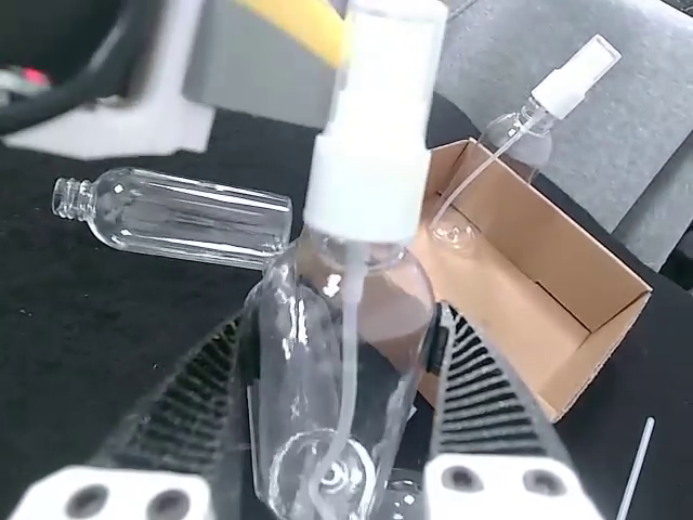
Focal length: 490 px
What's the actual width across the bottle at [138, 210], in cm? It measures about 4.0 centimeters.
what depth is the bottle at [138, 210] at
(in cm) The depth is 23.8 centimeters.
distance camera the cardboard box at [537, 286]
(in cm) I'd say 34.7 centimeters.
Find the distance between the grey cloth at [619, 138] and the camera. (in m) Roughly 0.444 meters.
